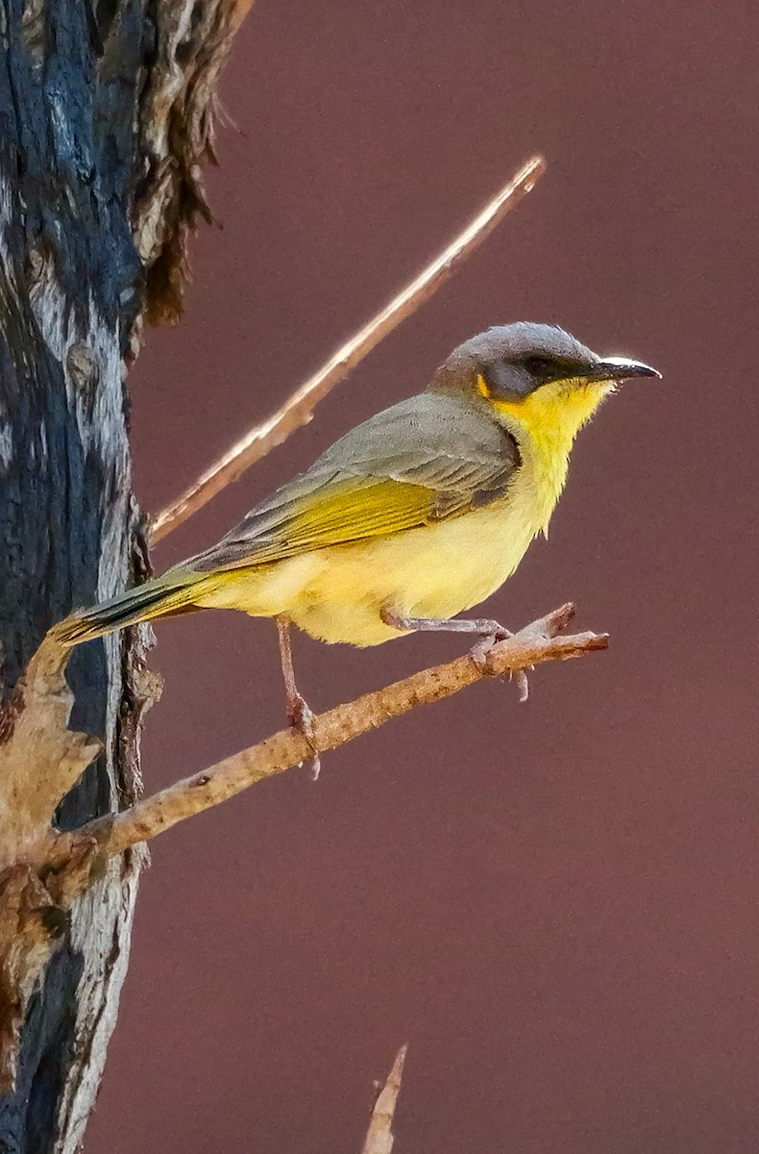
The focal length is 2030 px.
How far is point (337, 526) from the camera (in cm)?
47.7
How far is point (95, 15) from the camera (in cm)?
49.6
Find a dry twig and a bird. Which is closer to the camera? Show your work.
Dry twig: pixel (324, 739), depth ≈ 44.3 cm
Bird: pixel (402, 510), depth ≈ 48.8 cm
Depths: 44.3 < 48.8
Answer: dry twig
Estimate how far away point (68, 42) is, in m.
0.486
